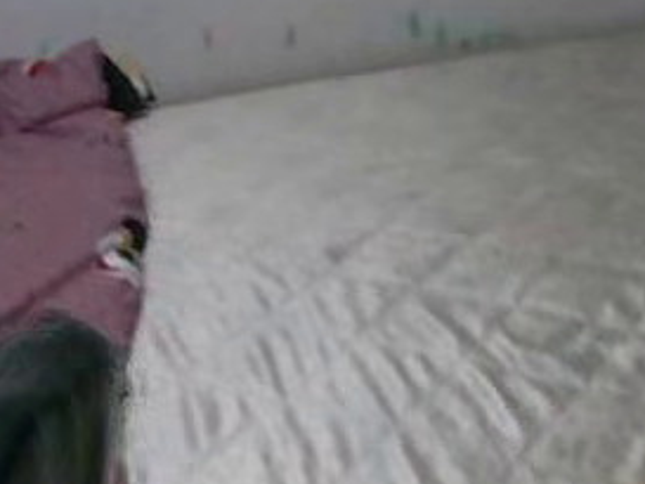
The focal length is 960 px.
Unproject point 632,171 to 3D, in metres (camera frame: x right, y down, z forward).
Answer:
(0.328, -0.073, 1.015)

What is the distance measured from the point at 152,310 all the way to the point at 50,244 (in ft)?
0.488

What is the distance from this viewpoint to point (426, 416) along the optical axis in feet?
2.201

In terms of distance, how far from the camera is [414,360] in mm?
738

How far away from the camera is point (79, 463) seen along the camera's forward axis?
85 millimetres

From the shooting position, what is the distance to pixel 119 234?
3.140 ft

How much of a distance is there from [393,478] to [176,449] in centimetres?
16.0

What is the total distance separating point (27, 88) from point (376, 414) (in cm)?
81.1

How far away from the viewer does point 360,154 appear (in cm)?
115.0

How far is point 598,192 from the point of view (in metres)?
0.975

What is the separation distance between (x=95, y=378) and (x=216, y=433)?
60.8cm

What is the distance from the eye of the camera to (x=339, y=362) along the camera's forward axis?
29.41 inches

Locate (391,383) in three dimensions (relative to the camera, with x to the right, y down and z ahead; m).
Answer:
(0.052, 0.108, 0.715)

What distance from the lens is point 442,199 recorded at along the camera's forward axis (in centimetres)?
100.8

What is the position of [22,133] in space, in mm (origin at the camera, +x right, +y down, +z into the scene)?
(-380, -136, 1239)

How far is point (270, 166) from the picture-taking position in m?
1.151
